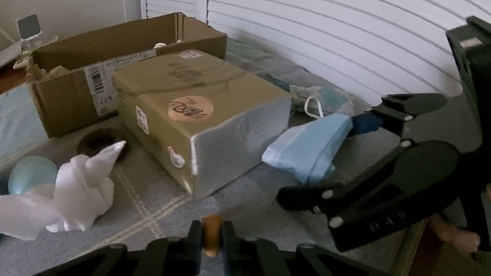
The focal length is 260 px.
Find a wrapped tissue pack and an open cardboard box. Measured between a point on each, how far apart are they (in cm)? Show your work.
Wrapped tissue pack: pixel (202, 116), depth: about 15.9 cm
Open cardboard box: pixel (68, 99), depth: about 22.0 cm
Offset across the image: about 13.8 cm
Depth offset = 22.0 - 15.9 = 6.1 cm
Total distance = sqrt(offset across the image^2 + depth offset^2) = sqrt(13.8^2 + 6.1^2) = 15.1 cm
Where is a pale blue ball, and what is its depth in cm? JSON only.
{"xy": [31, 173], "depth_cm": 14.9}
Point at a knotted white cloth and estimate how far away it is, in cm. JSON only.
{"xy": [76, 196], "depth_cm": 14.9}
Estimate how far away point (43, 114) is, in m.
0.21
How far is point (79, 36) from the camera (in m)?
0.29
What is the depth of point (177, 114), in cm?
16.0
